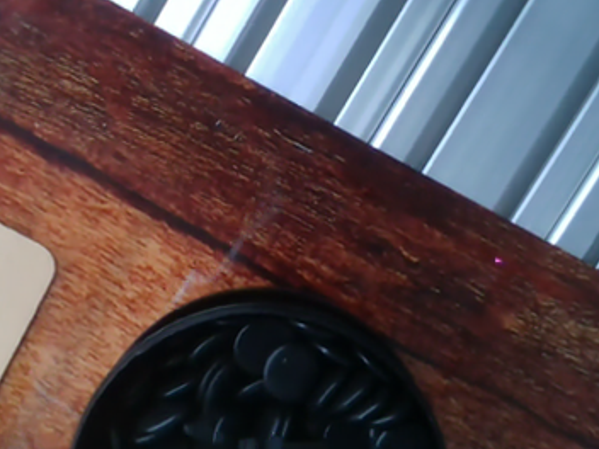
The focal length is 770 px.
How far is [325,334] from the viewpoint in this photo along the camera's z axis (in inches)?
10.20

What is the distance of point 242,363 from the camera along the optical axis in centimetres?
25.9

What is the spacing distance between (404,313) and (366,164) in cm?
6.1

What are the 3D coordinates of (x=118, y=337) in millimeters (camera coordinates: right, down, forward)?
(-72, 45, 304)

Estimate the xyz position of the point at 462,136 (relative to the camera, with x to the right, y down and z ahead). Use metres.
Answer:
(0.064, -0.034, 0.305)

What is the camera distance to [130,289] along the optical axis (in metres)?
0.304

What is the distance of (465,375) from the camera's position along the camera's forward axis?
308mm

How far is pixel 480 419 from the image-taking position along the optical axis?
1.014 ft

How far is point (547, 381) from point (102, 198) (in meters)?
0.191

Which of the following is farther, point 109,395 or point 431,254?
point 431,254

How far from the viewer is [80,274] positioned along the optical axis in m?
0.303

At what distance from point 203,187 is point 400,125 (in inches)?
3.21

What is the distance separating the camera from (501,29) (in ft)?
0.995

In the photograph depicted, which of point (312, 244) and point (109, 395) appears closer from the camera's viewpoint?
point (109, 395)

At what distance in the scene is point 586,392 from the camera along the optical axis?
0.310 meters

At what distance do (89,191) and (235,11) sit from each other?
91 millimetres

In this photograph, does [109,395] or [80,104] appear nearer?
[109,395]

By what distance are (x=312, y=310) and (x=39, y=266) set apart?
115 mm

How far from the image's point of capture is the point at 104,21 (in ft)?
0.980

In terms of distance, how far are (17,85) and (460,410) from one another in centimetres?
21.7

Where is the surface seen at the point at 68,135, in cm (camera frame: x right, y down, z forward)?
(-9.1, -3.5, 30.0)
